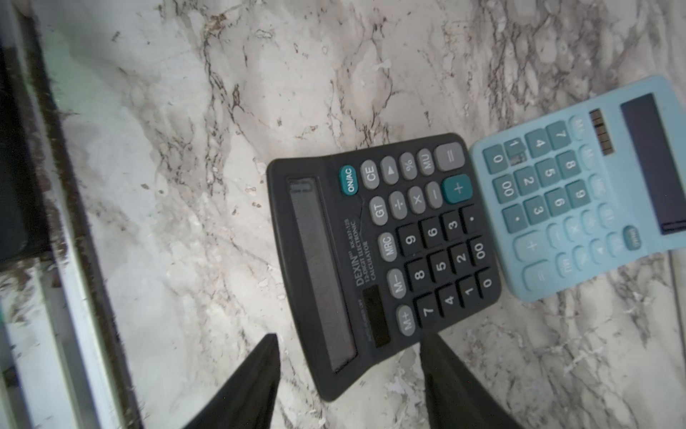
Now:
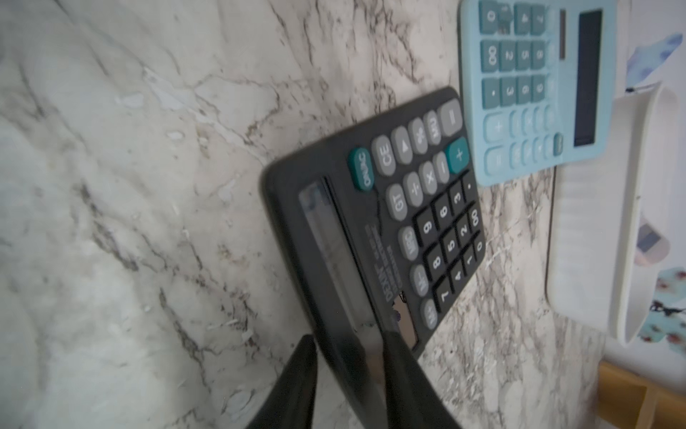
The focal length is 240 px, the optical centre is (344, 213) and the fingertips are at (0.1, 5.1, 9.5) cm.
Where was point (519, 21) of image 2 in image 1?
[534, 147]
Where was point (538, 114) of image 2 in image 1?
[587, 217]
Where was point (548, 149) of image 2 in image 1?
[617, 246]
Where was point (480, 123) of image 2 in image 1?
[509, 245]
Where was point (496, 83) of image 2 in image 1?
[520, 208]
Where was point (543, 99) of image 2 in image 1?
[590, 201]
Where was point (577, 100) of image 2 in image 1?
[649, 189]
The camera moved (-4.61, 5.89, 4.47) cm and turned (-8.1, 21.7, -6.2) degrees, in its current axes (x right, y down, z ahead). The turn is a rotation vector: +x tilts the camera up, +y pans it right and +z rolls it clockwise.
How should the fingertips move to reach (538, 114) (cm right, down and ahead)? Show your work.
In image 1: (587, 217)
Lens distortion: small
Without the rotation = (587, 217) rotated by (8.1, -21.7, 6.2) degrees = (450, 202)
Disparity in x = 450 - 538 = -88 px
Pixels from centre = 450 - 344 = 106 px
Depth = (focal length * move right - pixels from centre * move ahead) / disparity = (240 * (-4.61) - 106 * 4.47) / (-88) = (-1106.4 - 473.82) / (-88) = -1580.22 / (-88) = 18.0 cm
Right of the camera ≈ 14.5 cm
Down from the camera ≈ -6.9 cm
From the fingertips = (right, down, depth) - fingertips = (14.5, -6.9, 18.0) - (0.1, 5.1, 9.5) = (14.4, -12.0, 8.5) cm
Between the fingers? no
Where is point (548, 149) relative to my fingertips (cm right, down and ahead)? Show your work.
In image 1: (617, 246)
Lens distortion: small
Without the rotation = (617, 246) rotated by (8.1, -21.7, 6.2) degrees = (462, 225)
Disparity in x = 462 - 548 = -86 px
Pixels from centre = 462 - 344 = 118 px
Depth = (focal length * move right - pixels from centre * move ahead) / disparity = (240 * (-4.61) - 118 * 4.47) / (-86) = (-1106.4 - 527.46) / (-86) = -1633.86 / (-86) = 19.0 cm
Right of the camera ≈ 16.2 cm
Down from the camera ≈ -4.7 cm
From the fingertips = (right, down, depth) - fingertips = (16.2, -4.7, 19.0) - (0.1, 5.1, 9.5) = (16.1, -9.8, 9.5) cm
Between the fingers? no
